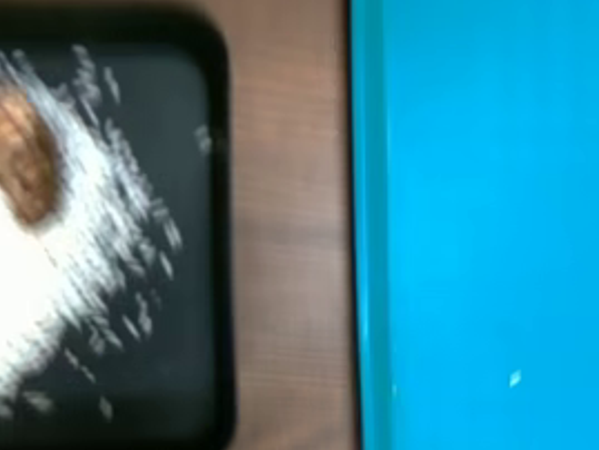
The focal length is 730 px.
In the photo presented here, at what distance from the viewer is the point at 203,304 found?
31.8 centimetres

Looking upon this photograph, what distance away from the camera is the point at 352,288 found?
1.067ft

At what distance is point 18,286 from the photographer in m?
0.311

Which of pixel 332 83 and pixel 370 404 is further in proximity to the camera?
pixel 332 83

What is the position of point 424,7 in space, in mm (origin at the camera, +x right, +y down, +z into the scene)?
(57, -98, 337)

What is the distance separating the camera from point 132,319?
31.4cm

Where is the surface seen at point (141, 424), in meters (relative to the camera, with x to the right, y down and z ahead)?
(-0.068, 0.086, 0.311)

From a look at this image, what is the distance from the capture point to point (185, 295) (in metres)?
0.317

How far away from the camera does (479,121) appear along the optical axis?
1.095 ft

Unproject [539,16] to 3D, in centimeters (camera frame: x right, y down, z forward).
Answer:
(11.3, -9.7, 34.0)

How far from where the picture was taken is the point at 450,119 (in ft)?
1.091

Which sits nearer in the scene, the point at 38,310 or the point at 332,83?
the point at 38,310

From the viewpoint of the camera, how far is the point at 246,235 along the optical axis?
324mm

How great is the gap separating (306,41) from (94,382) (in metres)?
0.176

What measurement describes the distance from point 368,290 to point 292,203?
52mm

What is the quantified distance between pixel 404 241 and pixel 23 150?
0.549ft

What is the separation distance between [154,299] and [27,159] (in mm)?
78

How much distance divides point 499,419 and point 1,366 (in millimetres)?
220

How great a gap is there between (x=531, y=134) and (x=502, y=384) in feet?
0.382

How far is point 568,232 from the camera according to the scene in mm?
332
